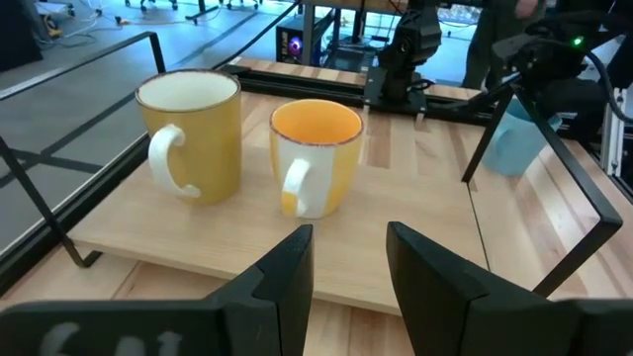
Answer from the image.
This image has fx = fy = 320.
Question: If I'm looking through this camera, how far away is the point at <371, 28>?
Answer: 3.455 m

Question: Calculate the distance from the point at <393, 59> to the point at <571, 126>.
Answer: 0.391 m

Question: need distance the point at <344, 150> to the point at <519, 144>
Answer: 0.353 m

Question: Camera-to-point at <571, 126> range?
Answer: 0.641 m

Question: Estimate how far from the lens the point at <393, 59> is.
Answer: 0.597 m

